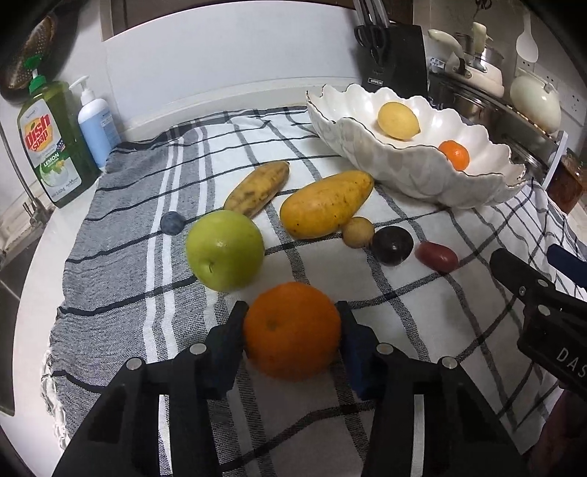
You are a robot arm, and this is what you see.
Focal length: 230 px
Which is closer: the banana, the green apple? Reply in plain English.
the green apple
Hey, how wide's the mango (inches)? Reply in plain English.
1.4 inches wide.
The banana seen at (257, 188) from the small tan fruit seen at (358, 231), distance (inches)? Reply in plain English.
My estimate is 3.3 inches.
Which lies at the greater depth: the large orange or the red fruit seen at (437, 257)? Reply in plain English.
Farther: the red fruit
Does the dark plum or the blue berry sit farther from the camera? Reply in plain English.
The blue berry is the farther one.
